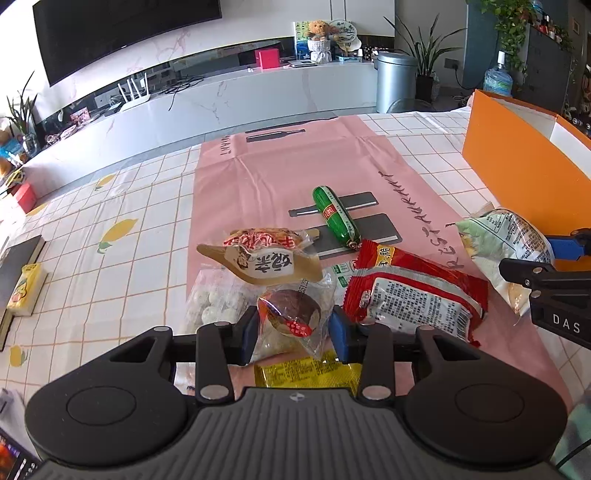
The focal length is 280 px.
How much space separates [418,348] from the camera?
86mm

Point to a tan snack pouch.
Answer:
(263,264)

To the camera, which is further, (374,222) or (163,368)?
(374,222)

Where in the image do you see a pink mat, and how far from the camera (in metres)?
(295, 174), 0.342 metres

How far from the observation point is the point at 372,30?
1403mm

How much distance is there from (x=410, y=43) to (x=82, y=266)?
2.195m

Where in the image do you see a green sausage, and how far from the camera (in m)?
(335, 217), 0.254 m

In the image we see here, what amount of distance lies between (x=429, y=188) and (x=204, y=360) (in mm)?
322

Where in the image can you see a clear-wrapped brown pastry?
(290,312)

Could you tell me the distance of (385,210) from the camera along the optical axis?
28.6 centimetres

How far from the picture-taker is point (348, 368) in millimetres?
164

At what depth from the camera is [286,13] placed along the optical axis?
1.238 meters

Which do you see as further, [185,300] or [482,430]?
[185,300]

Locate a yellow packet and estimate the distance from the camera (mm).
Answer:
(307, 374), 165 mm

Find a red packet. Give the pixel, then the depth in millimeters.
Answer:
(410, 295), 179 millimeters

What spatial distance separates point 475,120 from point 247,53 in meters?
1.639

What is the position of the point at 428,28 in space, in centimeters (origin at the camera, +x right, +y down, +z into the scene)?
(98.2, -163.3, 137.8)

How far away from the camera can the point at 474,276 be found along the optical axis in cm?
20.6

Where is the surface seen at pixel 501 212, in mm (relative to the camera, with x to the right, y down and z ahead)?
(149, -26, 159)

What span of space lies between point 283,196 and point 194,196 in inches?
4.61

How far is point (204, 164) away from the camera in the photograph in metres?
0.385

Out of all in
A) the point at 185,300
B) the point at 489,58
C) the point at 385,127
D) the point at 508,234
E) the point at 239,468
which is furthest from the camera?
the point at 489,58

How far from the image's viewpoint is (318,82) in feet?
4.672
